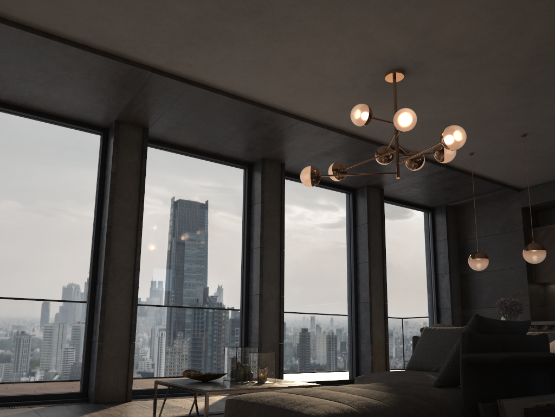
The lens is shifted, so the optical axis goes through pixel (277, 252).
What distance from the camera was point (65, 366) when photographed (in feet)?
16.1

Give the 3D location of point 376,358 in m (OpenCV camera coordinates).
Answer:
(1.45, 1.54, 7.01)

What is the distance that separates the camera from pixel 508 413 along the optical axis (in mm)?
2252

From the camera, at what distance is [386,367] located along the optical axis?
23.2 feet

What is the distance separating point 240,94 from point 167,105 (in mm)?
778

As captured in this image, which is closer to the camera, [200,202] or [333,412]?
[333,412]

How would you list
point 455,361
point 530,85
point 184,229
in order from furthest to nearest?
point 184,229, point 530,85, point 455,361

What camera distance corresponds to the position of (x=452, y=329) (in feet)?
13.9

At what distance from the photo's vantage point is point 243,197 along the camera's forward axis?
644cm

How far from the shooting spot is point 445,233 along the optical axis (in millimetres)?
8370

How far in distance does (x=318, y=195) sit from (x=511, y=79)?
3.23 metres

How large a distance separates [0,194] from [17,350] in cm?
157

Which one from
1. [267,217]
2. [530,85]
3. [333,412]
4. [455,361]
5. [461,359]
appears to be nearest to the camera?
[333,412]

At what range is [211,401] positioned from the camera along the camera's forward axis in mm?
5014

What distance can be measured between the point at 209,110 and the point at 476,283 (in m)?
5.51

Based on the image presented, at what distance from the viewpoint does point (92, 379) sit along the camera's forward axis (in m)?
4.87

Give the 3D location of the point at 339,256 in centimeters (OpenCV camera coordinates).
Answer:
(93, 5, 725)

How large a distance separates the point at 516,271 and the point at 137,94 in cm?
618

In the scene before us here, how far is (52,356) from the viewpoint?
16.0 feet

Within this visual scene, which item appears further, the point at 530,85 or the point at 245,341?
the point at 245,341

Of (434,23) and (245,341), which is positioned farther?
(245,341)

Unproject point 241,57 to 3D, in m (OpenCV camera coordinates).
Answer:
(-0.32, -1.70, 4.18)

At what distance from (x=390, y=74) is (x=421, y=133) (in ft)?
4.90
